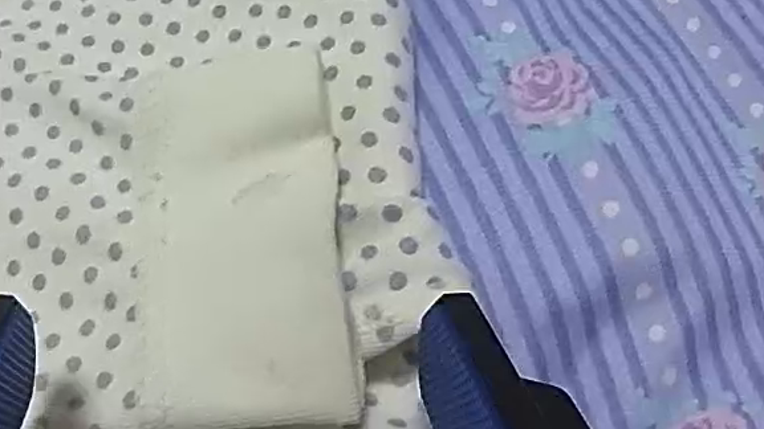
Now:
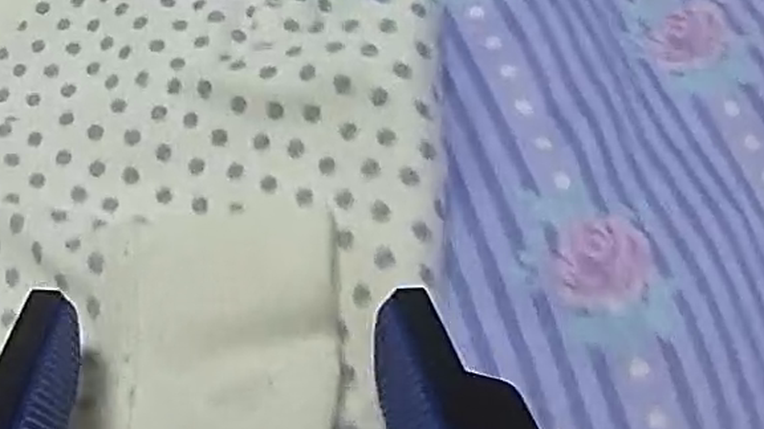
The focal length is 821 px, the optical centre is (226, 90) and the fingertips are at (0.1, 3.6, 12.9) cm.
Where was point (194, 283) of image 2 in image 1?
[210, 111]
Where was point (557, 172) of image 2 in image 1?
[504, 22]
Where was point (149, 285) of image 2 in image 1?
[172, 116]
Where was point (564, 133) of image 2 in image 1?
out of view
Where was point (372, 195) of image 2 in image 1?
[350, 37]
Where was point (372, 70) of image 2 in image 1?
out of view
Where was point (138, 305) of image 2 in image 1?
[165, 131]
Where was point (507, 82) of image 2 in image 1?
out of view
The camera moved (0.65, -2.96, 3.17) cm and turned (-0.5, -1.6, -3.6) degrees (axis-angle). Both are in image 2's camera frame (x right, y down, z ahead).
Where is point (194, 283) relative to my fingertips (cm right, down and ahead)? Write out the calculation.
Match in image 1: (210, 111)
Lens distortion: small
Without the rotation = (210, 111) rotated by (0.5, 1.6, 3.6) degrees = (232, 104)
Shift in y = 104 - 283 = -179 px
Pixels from centre = 104 - 90 = 14 px
Depth = (focal length · move down - pixels from centre · move ahead) / shift = (821 · (-2.96) - 14 · 3.17) / (-179) = (-2430.16 - 44.38) / (-179) = -2474.54 / (-179) = 13.8 cm
Right of the camera = (x - centre x) · depth / focal length = (194 - 226) · 13.8 / 821 = -0.5 cm
Down from the camera = (y - centre y) · depth / focal length = (283 - 90) · 13.8 / 821 = 3.2 cm
Offset = (right, down, depth) - fingertips = (-0.5, 3.2, 13.8) - (0.1, 3.6, 12.9) = (-0.6, -0.4, 0.9) cm
Would the fingertips close on that exact spot? maybe
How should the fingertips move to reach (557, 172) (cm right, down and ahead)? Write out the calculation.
Match in image 1: (504, 22)
Lens distortion: large, but it mostly cancels out here
Without the rotation = (504, 22) rotated by (0.5, 1.6, 3.6) degrees = (534, 33)
Shift in y = 33 - 172 = -139 px
Pixels from centre = 33 - 90 = -57 px
Depth = (focal length · move down - pixels from centre · move ahead) / shift = (821 · (-2.96) - (-57) · 3.17) / (-139) = (-2430.16 - (-180.69)) / (-139) = -2249.47 / (-139) = 16.2 cm
Right of the camera ≈ 7.0 cm
Down from the camera ≈ 1.7 cm
Offset = (right, down, depth) - fingertips = (7.0, 1.7, 16.2) - (0.1, 3.6, 12.9) = (6.9, -1.9, 3.3) cm
Would the fingertips close on that exact spot? no
